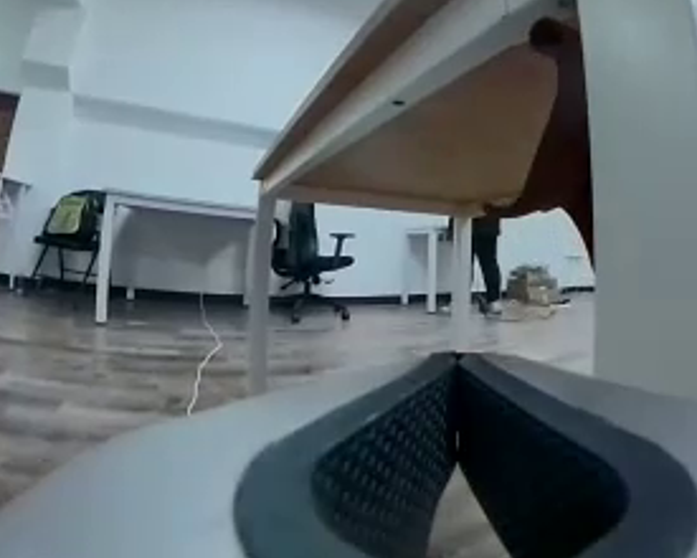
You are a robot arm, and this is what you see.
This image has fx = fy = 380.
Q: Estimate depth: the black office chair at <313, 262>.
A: Close to 110.9 in.
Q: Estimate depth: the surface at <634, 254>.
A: Close to 4.2 in.
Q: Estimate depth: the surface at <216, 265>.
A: Close to 124.8 in.
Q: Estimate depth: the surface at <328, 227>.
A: Close to 134.1 in.
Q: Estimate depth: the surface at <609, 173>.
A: Close to 4.4 in.
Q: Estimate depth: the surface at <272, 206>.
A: Close to 43.3 in.
